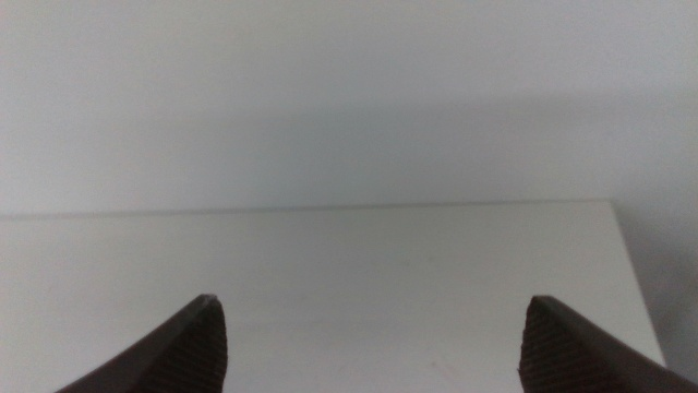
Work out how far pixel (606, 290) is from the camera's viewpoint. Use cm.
55.8 cm.

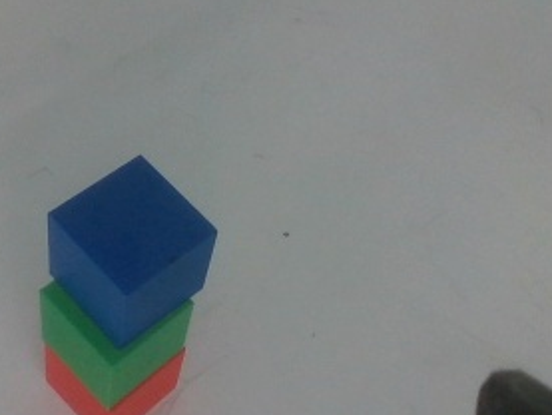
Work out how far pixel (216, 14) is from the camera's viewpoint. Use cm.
67.2 cm.

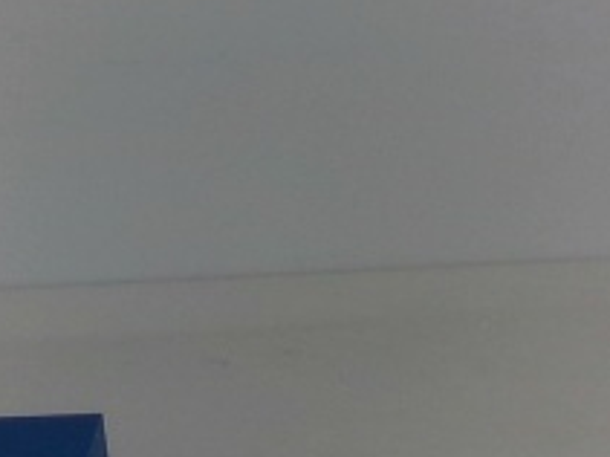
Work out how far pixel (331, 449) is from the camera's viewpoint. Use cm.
51.0 cm.

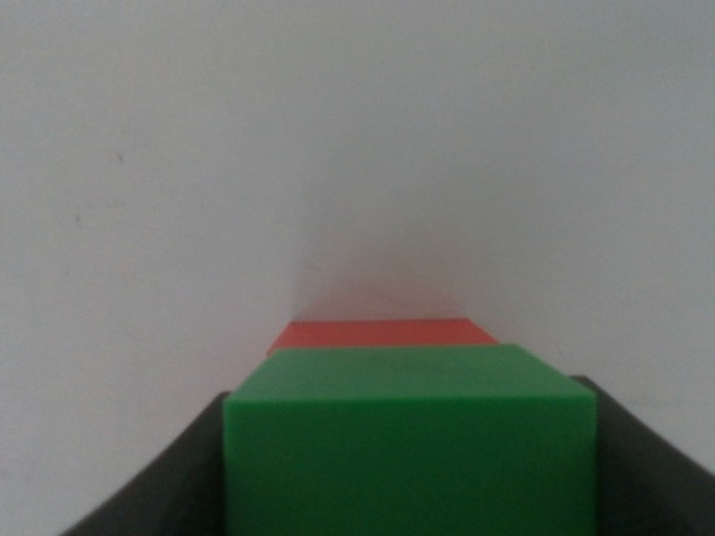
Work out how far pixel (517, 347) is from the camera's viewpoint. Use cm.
17.6 cm.

